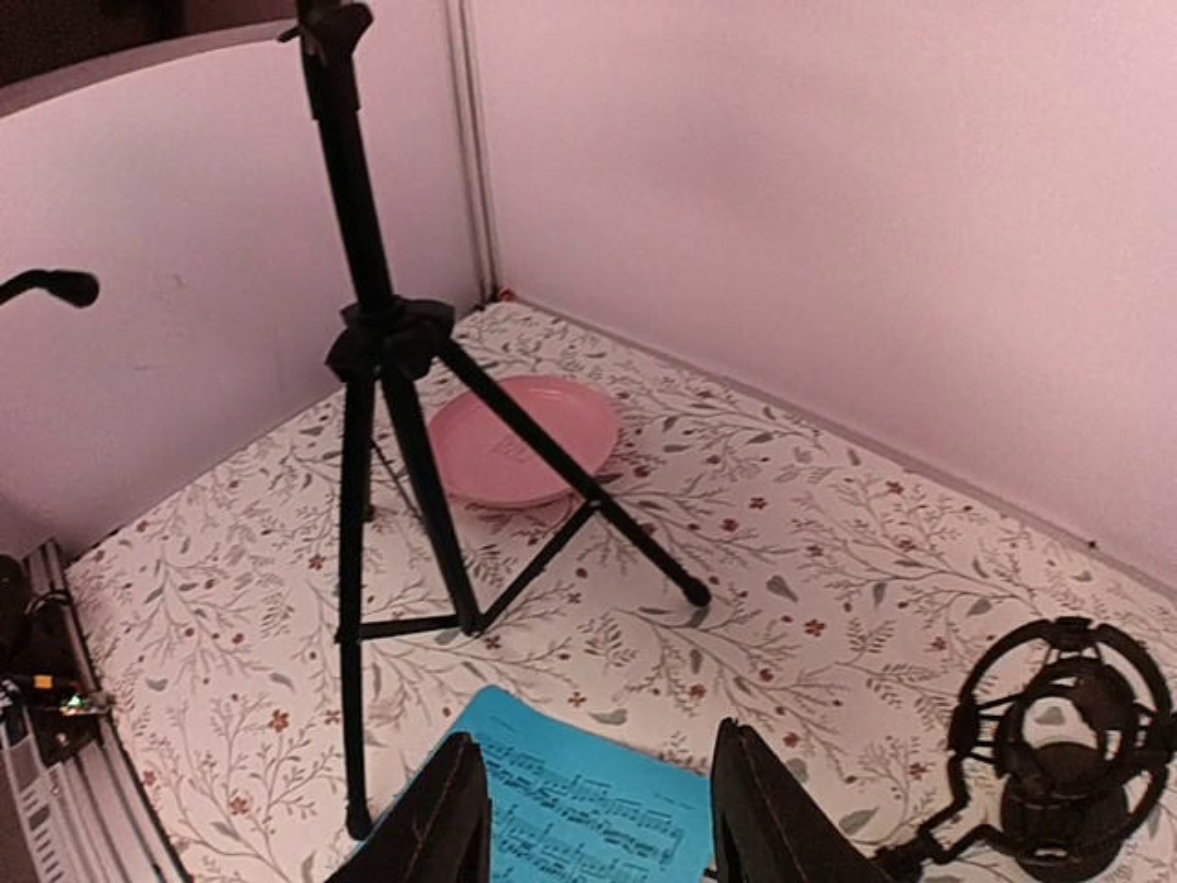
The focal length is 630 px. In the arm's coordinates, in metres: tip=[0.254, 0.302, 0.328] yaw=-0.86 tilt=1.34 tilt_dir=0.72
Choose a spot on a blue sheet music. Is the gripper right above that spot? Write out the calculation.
Blue sheet music: pixel (591, 810)
Spot straight below the gripper: below the image
Error right in the image ≈ -0.016 m
Error up in the image ≈ 0.090 m
Image right, in the arm's axes = (cos(yaw), sin(yaw)) = (cos(-0.86), sin(-0.86)) = (0.652, -0.758)
Image up, in the arm's axes = (-sin(yaw), cos(yaw)) = (0.758, 0.652)
Move = error right × image right + error up × image up = -0.016 × (0.652, -0.758) + 0.090 × (0.758, 0.652) = (0.058, 0.071) m
New position = tip + move = (0.254, 0.302) + (0.058, 0.071) = (0.312, 0.373) m
Distance to move = √(0.058² + 0.071²) = 0.092 m
Lined up (within 0.02 m)? 0.092 ≥ 0.02, so no
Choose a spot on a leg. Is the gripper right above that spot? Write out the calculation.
Leg: pixel (455, 357)
Spot straight below the gripper: below the image
Error right in the image ≈ -0.072 m
Error up in the image ≈ 0.232 m
Image right, in the arm's axes = (cos(yaw), sin(yaw)) = (cos(-0.86), sin(-0.86)) = (0.652, -0.758)
Image up, in the arm's axes = (-sin(yaw), cos(yaw)) = (0.758, 0.652)
Move = error right × image right + error up × image up = -0.072 × (0.652, -0.758) + 0.232 × (0.758, 0.652) = (0.129, 0.206) m
New position = tip + move = (0.254, 0.302) + (0.129, 0.206) = (0.383, 0.508) m
Distance to move = √(0.129² + 0.206²) = 0.243 m
Lined up (within 0.02 m)? 0.243 ≥ 0.02, so no
